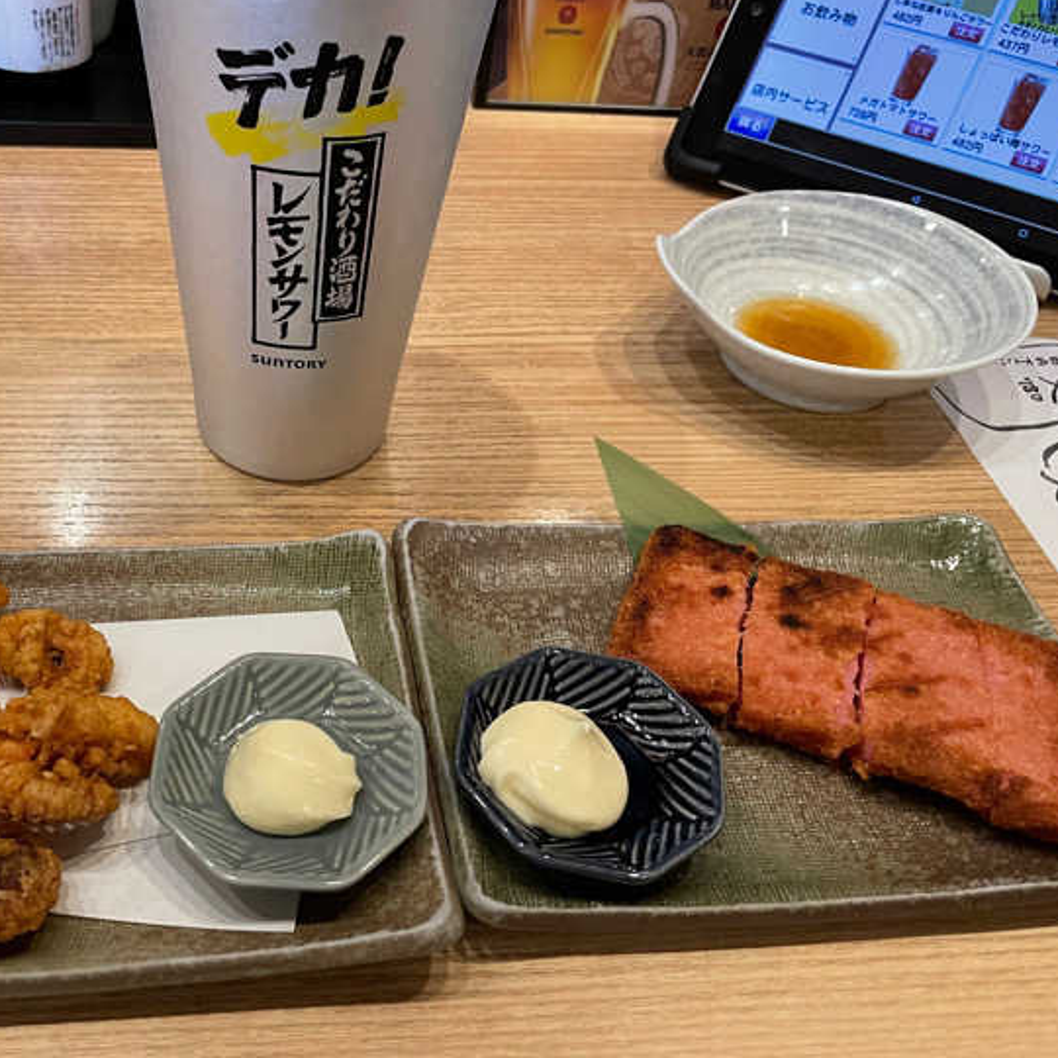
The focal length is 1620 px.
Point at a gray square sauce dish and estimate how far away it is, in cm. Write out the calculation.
Position in the image: (322, 708)
Edges: (153, 767), (426, 776)
Apparent span = √((426 − 153)² + (776 − 767)²) = 273 px
True span ≈ 7.0 cm
Depth = focal length × true span ÷ apparent span = 1620 × 7.0 ÷ 273 = 41.5 cm
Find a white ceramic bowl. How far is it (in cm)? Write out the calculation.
Position in the image: (857, 275)
Edges: (665, 263), (1037, 314)
Apparent span = √((1037 − 665)² + (314 − 263)²) = 375 px
True span ≈ 13.4 cm
Depth = focal length × true span ÷ apparent span = 1620 × 13.4 ÷ 375 = 57.9 cm
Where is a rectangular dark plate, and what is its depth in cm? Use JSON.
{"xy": [16, 98], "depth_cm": 67.4}
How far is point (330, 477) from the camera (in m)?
0.519
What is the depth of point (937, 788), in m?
0.428
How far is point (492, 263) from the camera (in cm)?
62.5
